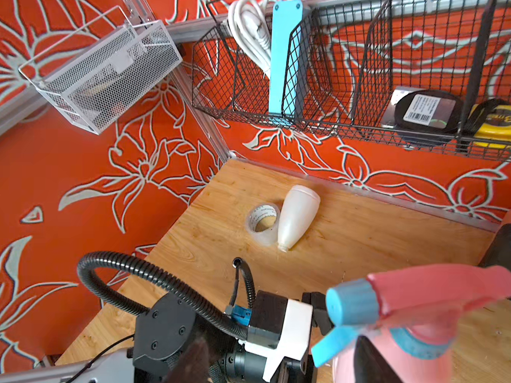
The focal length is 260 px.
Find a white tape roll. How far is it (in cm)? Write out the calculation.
Pixel: (268, 209)
Edges: (259, 243), (263, 203)
Span in the image = √((263 − 259)² + (243 − 203)²) = 40 px
Physical span ≈ 10.1 cm
Distance from the camera = focal length × physical span / span in the image = 260 × 10.1 / 40 = 65.7 cm
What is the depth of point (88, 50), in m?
0.566
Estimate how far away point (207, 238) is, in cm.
72.0
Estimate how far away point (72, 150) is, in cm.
60.1
